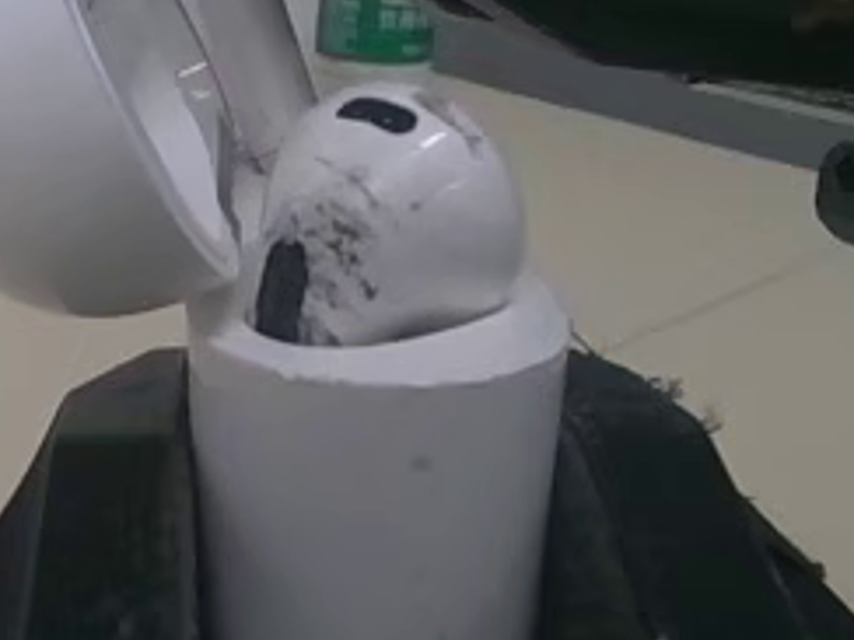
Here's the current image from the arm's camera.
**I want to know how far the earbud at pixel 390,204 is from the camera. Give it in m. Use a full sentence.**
The earbud at pixel 390,204 has a depth from the camera of 0.070 m.

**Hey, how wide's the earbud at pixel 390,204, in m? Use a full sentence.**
The breadth of the earbud at pixel 390,204 is about 0.013 m.

